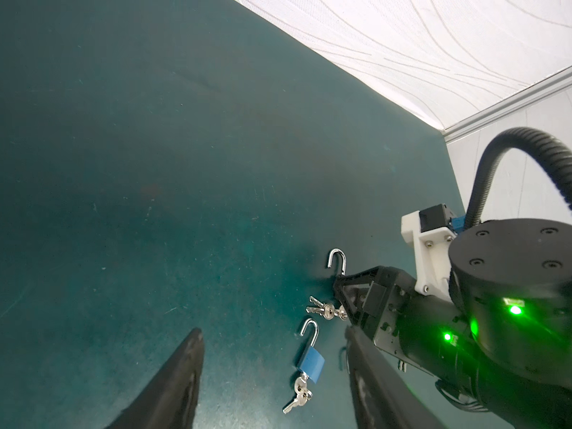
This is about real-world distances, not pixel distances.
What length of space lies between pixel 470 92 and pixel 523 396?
0.647 m

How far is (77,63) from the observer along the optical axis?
200mm

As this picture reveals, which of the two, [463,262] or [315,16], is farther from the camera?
[315,16]

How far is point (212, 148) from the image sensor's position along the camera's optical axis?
0.258m

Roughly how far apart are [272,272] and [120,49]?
0.262 m

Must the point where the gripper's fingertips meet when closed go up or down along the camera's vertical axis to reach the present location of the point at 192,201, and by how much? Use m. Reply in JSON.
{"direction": "up", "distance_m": 0.060}

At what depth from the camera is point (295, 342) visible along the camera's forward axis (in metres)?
0.262

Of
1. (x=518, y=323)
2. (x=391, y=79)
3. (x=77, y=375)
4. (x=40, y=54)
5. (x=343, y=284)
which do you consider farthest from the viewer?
(x=391, y=79)

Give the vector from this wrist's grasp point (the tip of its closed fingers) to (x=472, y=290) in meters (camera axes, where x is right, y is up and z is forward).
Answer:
(0.100, 0.012, 0.032)

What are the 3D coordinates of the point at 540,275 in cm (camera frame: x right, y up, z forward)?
(10.9, -2.4, 11.0)

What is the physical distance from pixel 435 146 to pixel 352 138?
0.341m

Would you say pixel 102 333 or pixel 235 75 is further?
pixel 235 75

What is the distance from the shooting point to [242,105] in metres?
0.299

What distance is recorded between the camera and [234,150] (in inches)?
10.82

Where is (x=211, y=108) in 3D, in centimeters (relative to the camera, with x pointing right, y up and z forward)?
(-8.7, 11.5, 27.0)

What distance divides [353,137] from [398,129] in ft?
0.583

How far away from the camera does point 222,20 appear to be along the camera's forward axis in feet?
1.032

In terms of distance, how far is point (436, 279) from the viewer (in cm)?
23.1

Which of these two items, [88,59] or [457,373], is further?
[88,59]

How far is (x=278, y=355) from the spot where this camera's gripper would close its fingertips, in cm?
17.3

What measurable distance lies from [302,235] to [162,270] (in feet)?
0.532

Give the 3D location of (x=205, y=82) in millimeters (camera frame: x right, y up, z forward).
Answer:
(-95, 146, 275)

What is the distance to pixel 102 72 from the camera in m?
0.211

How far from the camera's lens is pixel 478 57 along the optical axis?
487mm

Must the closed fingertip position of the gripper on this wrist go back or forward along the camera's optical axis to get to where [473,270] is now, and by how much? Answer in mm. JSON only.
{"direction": "forward", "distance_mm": 31}

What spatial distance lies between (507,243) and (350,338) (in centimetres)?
10.1

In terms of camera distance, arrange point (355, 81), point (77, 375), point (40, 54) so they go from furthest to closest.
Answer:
point (355, 81)
point (40, 54)
point (77, 375)
